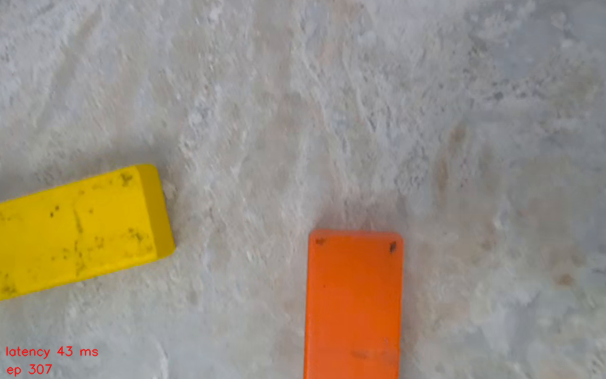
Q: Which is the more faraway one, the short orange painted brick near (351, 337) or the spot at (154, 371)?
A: the spot at (154, 371)
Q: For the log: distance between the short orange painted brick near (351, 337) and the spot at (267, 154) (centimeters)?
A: 6.2 centimetres
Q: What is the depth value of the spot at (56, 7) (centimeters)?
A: 17.6 centimetres
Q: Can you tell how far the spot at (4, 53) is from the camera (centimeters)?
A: 17.9 centimetres
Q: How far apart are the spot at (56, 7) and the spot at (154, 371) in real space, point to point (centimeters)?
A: 12.5 centimetres
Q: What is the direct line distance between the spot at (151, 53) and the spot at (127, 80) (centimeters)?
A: 1.2 centimetres
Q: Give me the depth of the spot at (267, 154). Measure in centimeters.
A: 16.8 centimetres
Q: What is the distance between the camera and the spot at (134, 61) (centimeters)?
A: 17.3 centimetres
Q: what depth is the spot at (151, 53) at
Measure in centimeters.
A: 17.2 centimetres
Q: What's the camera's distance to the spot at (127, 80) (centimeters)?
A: 17.3 centimetres
